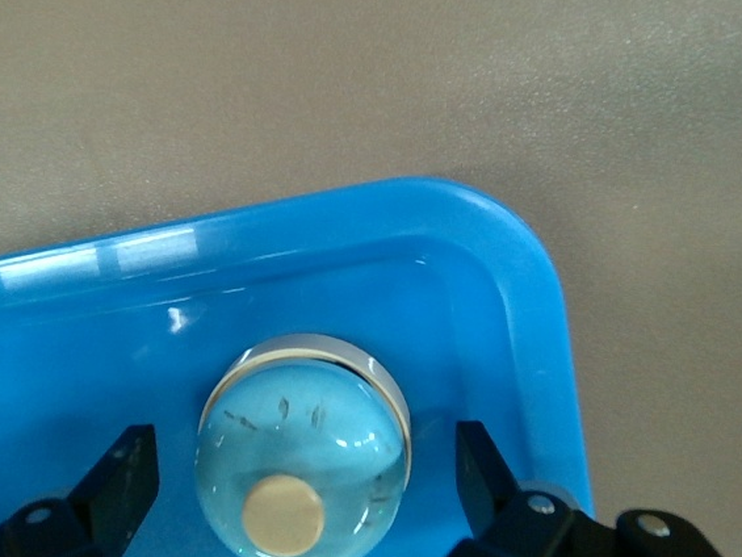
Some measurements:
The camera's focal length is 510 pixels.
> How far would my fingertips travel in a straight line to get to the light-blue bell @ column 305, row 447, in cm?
4.2 centimeters.
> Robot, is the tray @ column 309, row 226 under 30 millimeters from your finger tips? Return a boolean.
False
